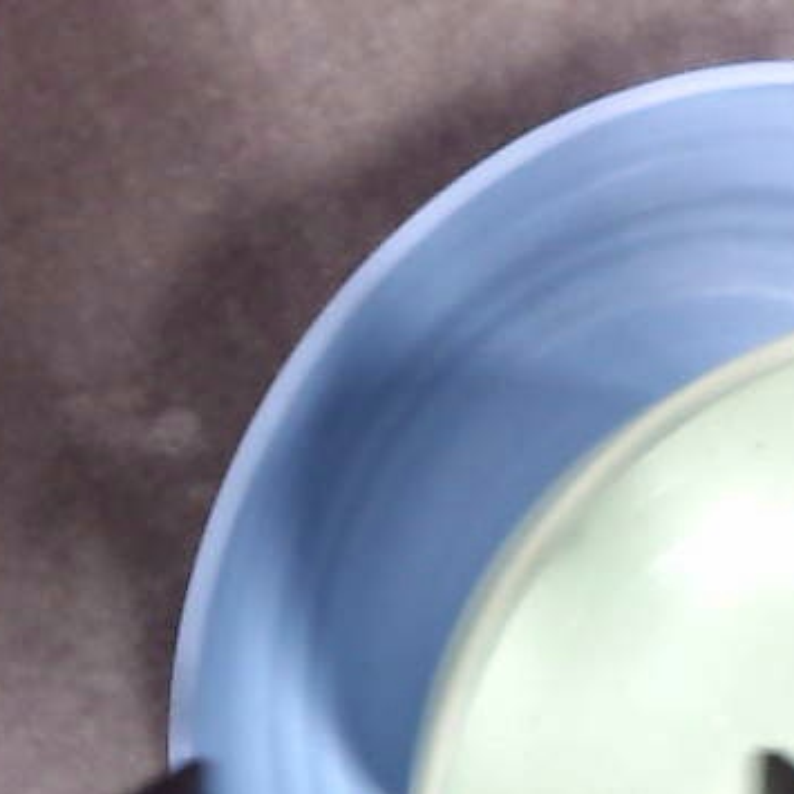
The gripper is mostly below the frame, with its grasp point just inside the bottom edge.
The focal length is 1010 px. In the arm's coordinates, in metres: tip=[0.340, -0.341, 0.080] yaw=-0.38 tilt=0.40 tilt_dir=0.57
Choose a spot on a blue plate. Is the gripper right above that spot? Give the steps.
Blue plate: pixel (705, 213)
Where the gripper would land: (424, 706)
Error right in the picture ≈ 0.046 m
Error up in the picture ≈ 0.082 m
Picture right, in the arm's axes = (cos(yaw), sin(yaw)) = (cos(-0.38), sin(-0.38)) = (0.929, -0.371)
Picture up, in the arm's axes = (-sin(yaw), cos(yaw)) = (0.371, 0.929)
Move = error right · picture right + error up · picture up = 0.046 · (0.929, -0.371) + 0.082 · (0.371, 0.929) = (0.073, 0.059) m
New position = tip + move = (0.340, -0.341) + (0.073, 0.059) = (0.413, -0.282) m
Length of the move = √(0.073² + 0.059²) = 0.094 m
Lined up (within 0.02 m)? 0.094 ≥ 0.02, so no
